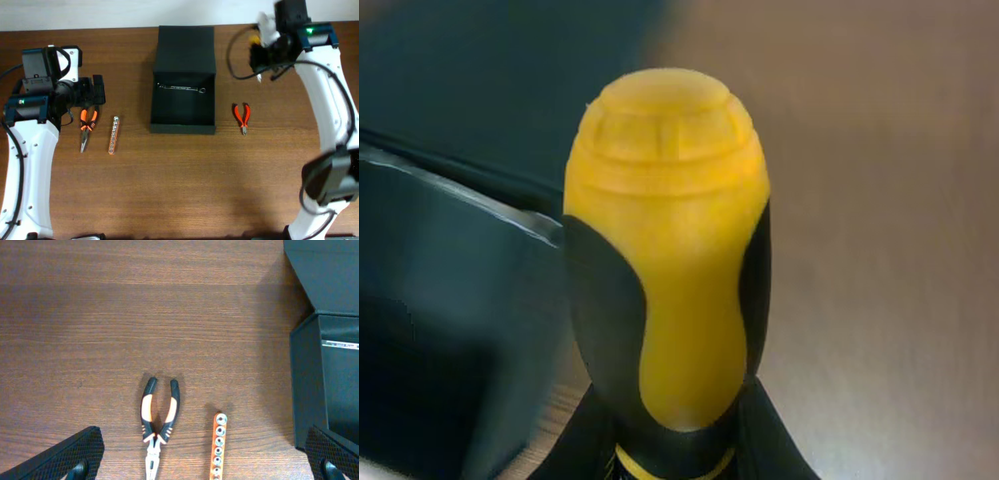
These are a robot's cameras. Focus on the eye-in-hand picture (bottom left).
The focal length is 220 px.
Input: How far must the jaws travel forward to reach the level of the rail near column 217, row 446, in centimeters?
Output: Roughly 14.6cm.
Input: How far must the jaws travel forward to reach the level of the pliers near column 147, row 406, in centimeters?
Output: Roughly 17.6cm.
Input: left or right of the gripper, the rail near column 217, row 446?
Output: Right.
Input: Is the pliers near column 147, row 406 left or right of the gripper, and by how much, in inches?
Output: Left 3.3in.
